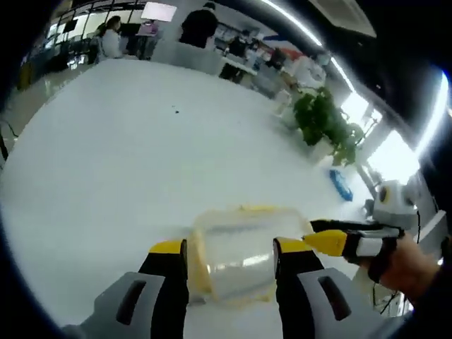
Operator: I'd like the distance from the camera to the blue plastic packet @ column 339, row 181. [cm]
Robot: About 56 cm
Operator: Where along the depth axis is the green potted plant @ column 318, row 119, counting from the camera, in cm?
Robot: About 50 cm
